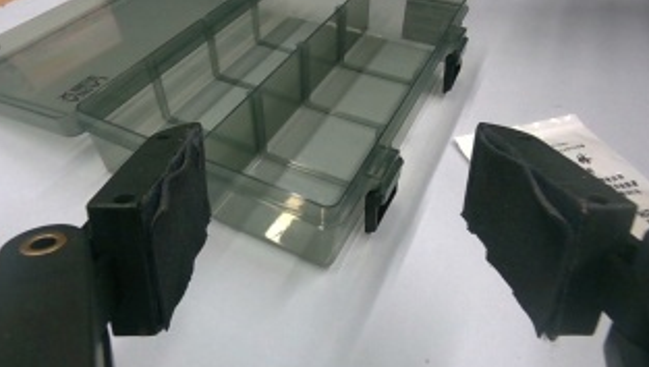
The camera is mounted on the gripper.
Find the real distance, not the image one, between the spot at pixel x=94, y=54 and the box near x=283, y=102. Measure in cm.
15.2cm

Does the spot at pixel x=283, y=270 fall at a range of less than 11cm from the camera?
No

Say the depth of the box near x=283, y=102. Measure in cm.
24.2cm

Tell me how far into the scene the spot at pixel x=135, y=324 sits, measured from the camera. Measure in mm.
78mm

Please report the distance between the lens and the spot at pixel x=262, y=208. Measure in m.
0.182m

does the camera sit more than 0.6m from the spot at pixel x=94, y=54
No

